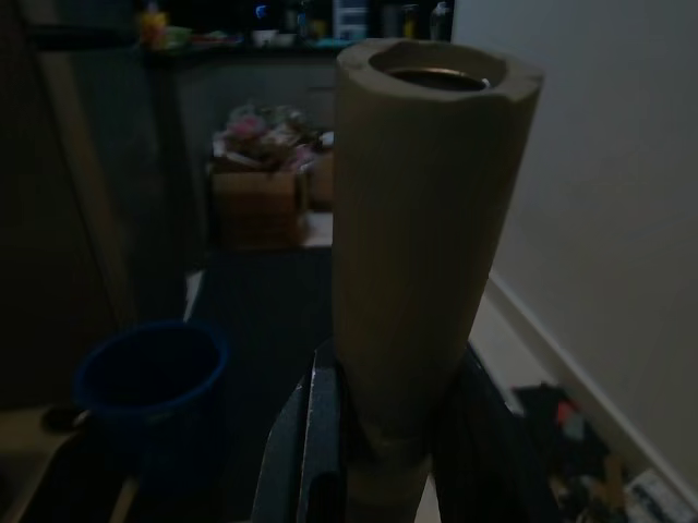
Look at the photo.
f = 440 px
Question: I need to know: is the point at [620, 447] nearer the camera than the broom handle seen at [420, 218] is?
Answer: Nope

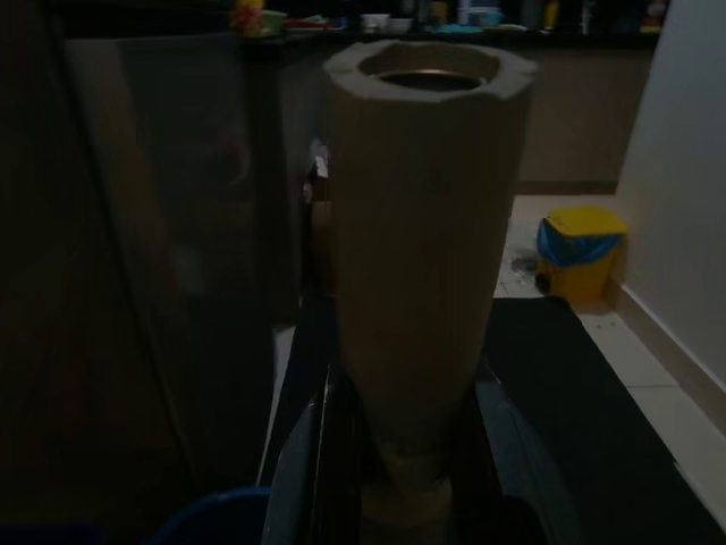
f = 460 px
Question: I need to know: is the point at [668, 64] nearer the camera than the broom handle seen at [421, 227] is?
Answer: Nope

